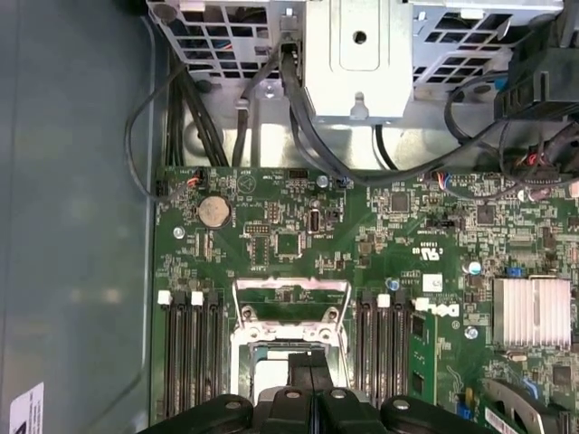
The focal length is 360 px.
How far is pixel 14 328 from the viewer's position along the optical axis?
119 mm

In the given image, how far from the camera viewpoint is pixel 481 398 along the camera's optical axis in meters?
0.212

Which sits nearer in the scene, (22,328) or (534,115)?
(22,328)

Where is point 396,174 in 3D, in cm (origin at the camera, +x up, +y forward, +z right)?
(3.0, 23.1, 7.0)

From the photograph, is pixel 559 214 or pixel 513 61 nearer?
pixel 513 61

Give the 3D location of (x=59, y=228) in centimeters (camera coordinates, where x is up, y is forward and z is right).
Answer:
(-0.3, 14.2, -9.1)

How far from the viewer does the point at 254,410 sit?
0.105 metres

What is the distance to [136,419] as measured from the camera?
8.60 inches

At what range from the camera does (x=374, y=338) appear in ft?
0.761

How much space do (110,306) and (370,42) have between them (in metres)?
0.180

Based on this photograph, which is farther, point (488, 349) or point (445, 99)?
point (445, 99)

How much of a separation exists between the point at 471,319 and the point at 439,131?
131 millimetres

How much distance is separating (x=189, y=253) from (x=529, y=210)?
230 mm

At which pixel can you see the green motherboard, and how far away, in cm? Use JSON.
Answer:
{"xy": [406, 235], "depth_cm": 23.8}

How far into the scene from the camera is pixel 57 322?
5.55 inches

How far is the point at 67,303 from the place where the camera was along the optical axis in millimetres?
148

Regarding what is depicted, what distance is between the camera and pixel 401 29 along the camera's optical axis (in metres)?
0.160

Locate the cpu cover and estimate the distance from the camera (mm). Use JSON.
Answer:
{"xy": [289, 330], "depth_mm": 228}

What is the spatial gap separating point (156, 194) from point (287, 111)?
106 millimetres
